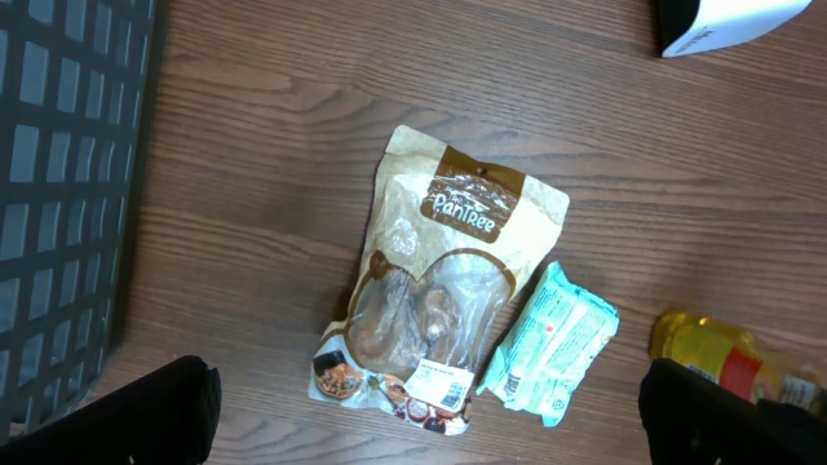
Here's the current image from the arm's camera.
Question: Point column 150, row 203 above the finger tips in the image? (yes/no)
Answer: Yes.

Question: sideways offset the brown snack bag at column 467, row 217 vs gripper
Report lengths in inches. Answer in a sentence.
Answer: Relative to the jaws, the side-to-side position of the brown snack bag is 1.6 inches to the right.

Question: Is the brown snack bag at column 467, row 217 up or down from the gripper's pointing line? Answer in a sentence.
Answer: For pointing at the brown snack bag at column 467, row 217, the required vertical shift in the gripper's frame is down.

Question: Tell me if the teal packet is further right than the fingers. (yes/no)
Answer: Yes.

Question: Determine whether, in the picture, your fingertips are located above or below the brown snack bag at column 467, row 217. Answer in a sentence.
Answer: In the picture, the fingertips are below the brown snack bag at column 467, row 217.

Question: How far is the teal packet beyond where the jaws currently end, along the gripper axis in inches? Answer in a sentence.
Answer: The approach-axis offset between the TCP and the teal packet is 7.8 inches.

